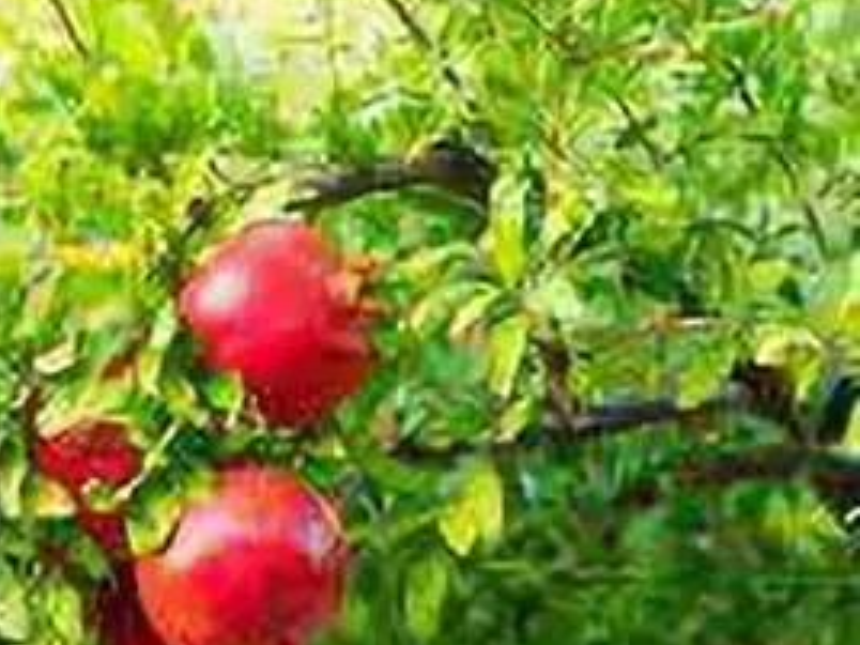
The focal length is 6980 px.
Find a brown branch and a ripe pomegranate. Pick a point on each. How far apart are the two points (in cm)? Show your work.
Brown branch: at (579, 428), depth ≈ 289.3 cm
Ripe pomegranate: at (248, 572), depth ≈ 273.4 cm
Difference in the image plane ≈ 15.3 cm
Depth difference = 289.3 − 273.4 = 15.9 cm
Distance = √(difference in the image plane² + depth difference²) = √(15.3² + 15.9²) = 22.1 cm
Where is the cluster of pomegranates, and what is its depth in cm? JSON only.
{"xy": [190, 588], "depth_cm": 275.3}
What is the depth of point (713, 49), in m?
2.805
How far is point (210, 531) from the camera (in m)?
2.746
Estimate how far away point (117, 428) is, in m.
2.795
